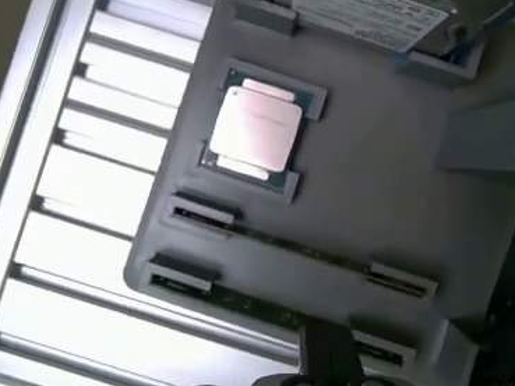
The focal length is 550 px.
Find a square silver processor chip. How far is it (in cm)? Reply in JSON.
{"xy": [257, 126], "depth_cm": 29.1}
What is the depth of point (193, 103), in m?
0.31
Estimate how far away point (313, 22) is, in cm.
28.4
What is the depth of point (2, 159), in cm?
31.0
